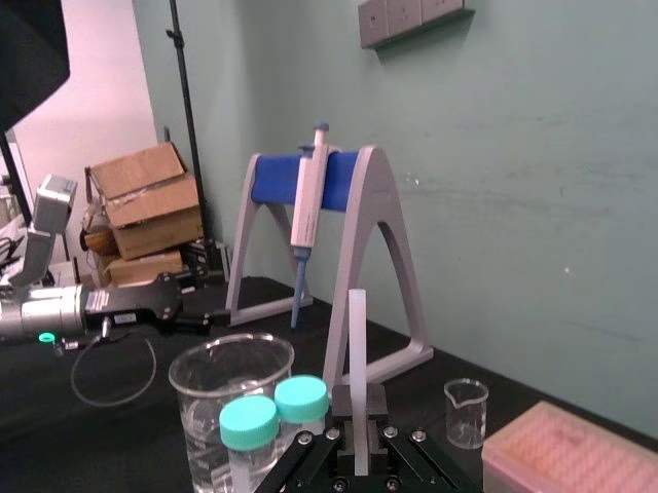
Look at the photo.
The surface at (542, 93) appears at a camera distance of 62 centimeters.
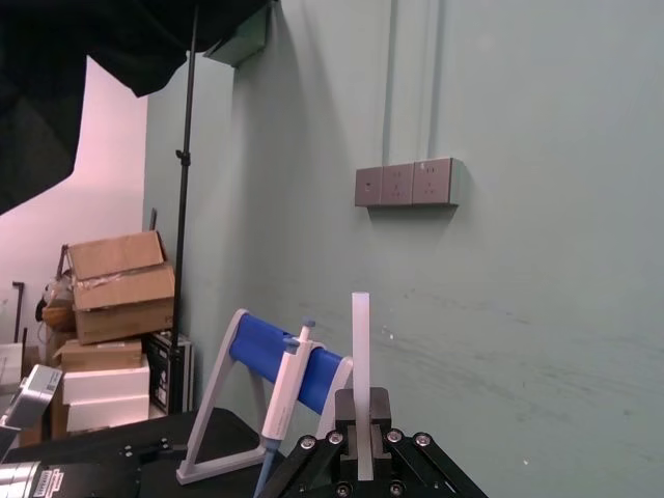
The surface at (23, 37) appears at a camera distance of 107 centimeters.
